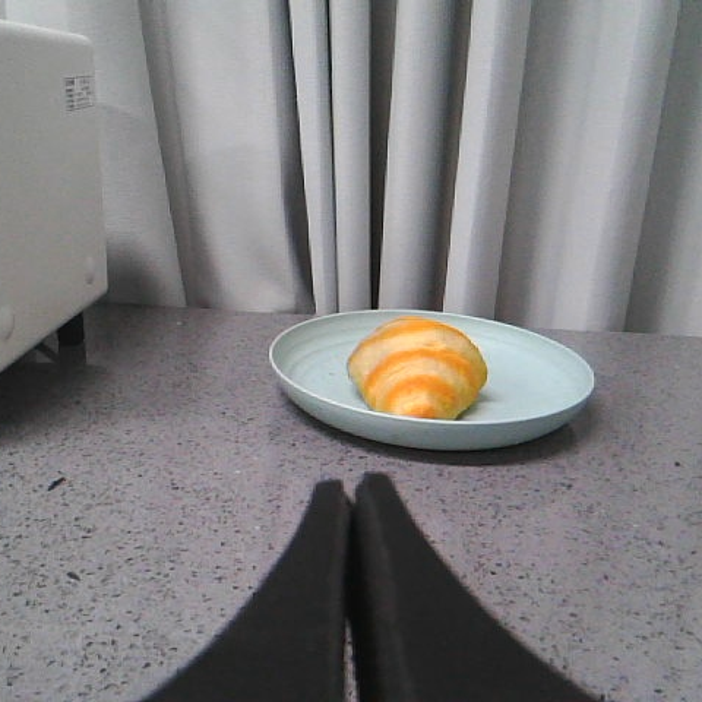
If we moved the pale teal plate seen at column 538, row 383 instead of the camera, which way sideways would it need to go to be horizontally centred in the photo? Left
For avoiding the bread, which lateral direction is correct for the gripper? Left
